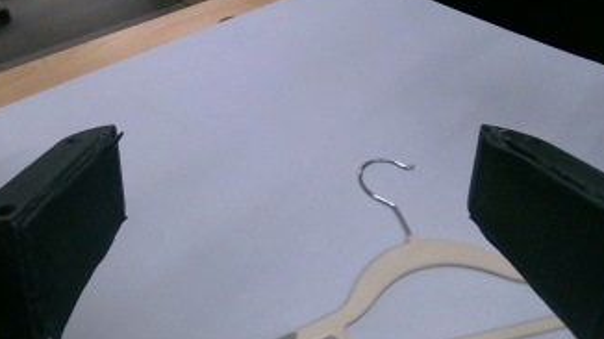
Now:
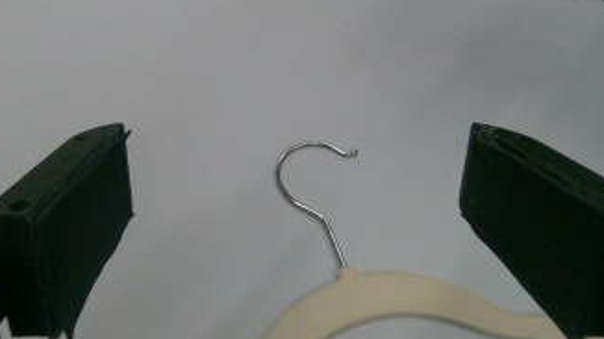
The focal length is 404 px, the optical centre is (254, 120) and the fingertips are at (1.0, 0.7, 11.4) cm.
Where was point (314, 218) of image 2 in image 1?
[387, 205]
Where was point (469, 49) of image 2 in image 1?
[490, 97]
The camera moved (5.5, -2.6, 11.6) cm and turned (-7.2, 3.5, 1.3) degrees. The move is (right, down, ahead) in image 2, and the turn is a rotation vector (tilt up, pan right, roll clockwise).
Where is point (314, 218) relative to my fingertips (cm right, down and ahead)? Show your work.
Match in image 1: (387, 205)
Lens distortion: small
Corrected for the turn = (387, 205) rotated by (7.2, -3.5, -1.3) degrees = (359, 149)
Shift in y = 149 - 218 = -69 px
Pixels from centre = 149 - 120 = 29 px
Depth = (focal length * move down - pixels from centre * move ahead) / shift = (404 * (-2.6) - 29 * 11.6) / (-69) = (-1050.4 - 336.4) / (-69) = -1386.8 / (-69) = 20.1 cm
Right of the camera = (x - centre x) * depth / focal length = (314 - 254) * 20.1 / 404 = 3.0 cm
Down from the camera = (y - centre y) * depth / focal length = (218 - 120) * 20.1 / 404 = 4.9 cm
From the fingertips = (right, down, depth) - fingertips = (3.0, 4.9, 20.1) - (1.0, 0.7, 11.4) = (2.0, 4.2, 8.7) cm
If I closed now, would that point be between the fingertips? no
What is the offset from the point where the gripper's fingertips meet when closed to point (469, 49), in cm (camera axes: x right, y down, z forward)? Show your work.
Match in image 1: (490, 97)
Lens distortion: small
Corrected for the turn = (490, 97) rotated by (7.2, -3.5, -1.3) degrees = (460, 42)
Shift in x = 460 - 469 = -9 px, too small to triangulate
Estimated depth ≈ 31.2 cm
Right of the camera ≈ 16.8 cm
Down from the camera ≈ -5.6 cm
From the fingertips = (right, down, depth) - fingertips = (16.8, -5.6, 31.2) - (1.0, 0.7, 11.4) = (15.8, -6.3, 19.8) cm
If I closed now, would that point be between the fingertips? no
